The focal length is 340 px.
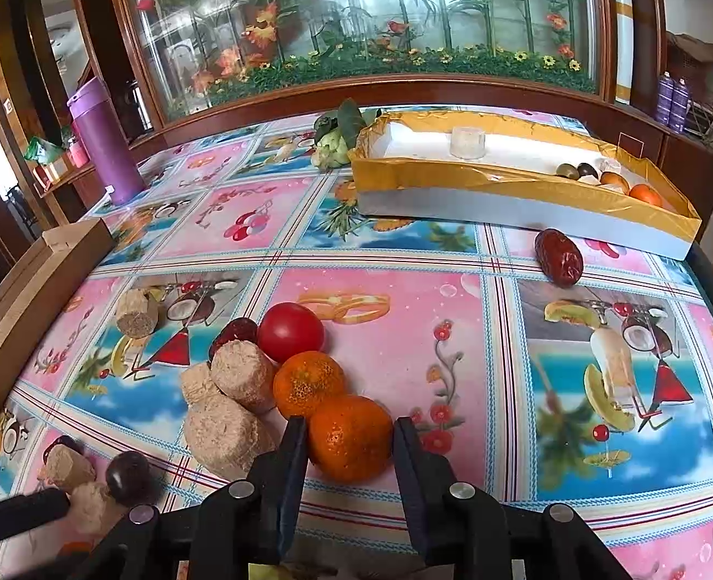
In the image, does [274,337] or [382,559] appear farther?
[274,337]

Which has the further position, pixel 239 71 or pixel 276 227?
pixel 239 71

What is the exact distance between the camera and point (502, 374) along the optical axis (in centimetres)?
14.4

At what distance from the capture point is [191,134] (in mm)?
1213

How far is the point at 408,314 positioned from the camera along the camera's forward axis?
0.583 feet

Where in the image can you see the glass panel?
(352, 19)

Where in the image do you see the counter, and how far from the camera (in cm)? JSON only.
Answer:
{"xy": [396, 316], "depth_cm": 17.7}

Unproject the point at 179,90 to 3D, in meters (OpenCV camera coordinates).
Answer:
(-0.753, -0.911, 1.143)

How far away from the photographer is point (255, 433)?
115 millimetres

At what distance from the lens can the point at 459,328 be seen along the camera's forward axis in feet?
0.55

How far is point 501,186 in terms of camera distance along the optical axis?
0.20m

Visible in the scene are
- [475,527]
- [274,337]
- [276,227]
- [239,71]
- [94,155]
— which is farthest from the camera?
[239,71]

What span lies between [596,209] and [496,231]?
3.10 inches

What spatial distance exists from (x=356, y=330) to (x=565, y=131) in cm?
35.2

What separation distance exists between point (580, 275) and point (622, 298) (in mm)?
40

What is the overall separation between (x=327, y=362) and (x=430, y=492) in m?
0.07

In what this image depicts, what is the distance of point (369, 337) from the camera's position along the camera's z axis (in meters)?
0.17

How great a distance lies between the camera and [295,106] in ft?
3.62

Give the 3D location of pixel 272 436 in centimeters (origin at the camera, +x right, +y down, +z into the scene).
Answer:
(-3.7, 6.4, 13.6)
